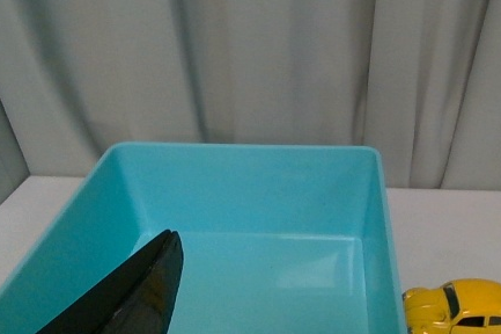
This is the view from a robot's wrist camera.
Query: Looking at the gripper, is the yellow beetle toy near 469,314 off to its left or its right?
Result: Relative to the end effector, the yellow beetle toy near 469,314 falls on the right.
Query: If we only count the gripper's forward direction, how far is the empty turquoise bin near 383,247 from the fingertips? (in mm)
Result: In the gripper's forward direction, the gap from the tips to the empty turquoise bin near 383,247 measures 163 mm.
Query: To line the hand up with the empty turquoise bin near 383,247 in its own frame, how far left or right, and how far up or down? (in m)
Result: Aligning the claw with the empty turquoise bin near 383,247 in the tool frame takes 0.04 m to the right and 0.16 m down.
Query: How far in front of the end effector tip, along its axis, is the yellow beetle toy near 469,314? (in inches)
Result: The along-axis distance from the fingertips to the yellow beetle toy near 469,314 works out to 6 in.
